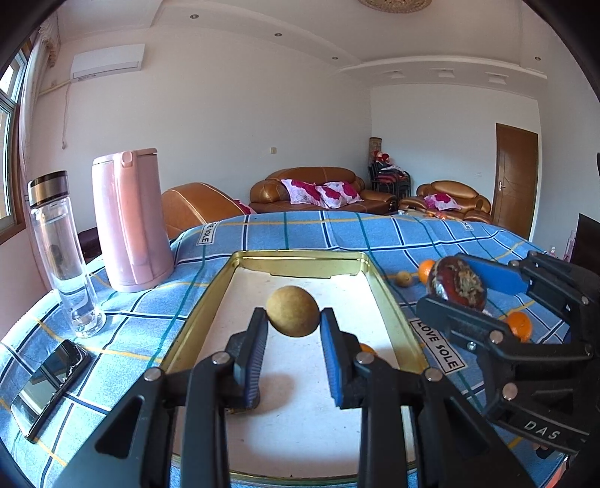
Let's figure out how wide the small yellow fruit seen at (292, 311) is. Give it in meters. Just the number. 0.025
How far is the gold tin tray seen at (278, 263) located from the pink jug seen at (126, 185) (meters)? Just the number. 0.241
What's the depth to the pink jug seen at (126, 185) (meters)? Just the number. 0.219
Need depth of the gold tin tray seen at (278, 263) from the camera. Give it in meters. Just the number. 0.337
